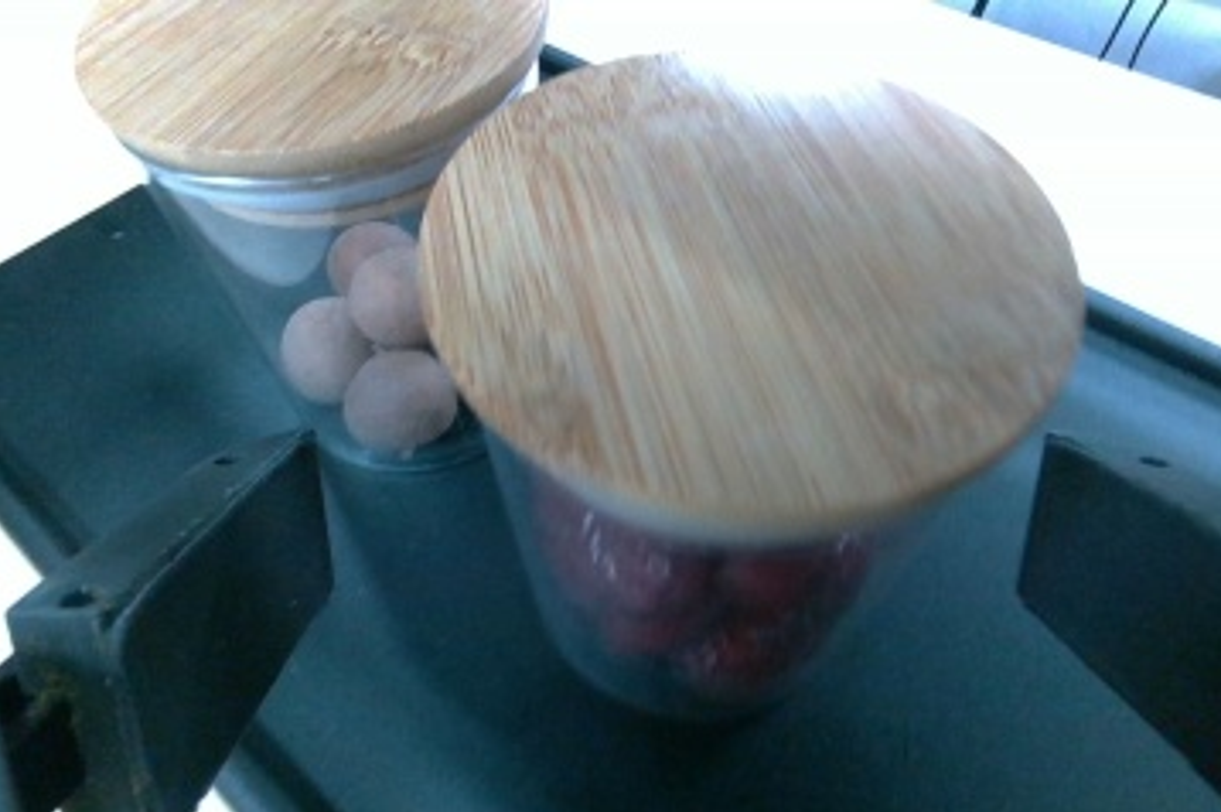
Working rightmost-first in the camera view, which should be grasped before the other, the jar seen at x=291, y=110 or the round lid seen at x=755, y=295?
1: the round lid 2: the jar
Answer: 1
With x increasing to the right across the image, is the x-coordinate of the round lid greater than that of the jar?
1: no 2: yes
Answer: 2
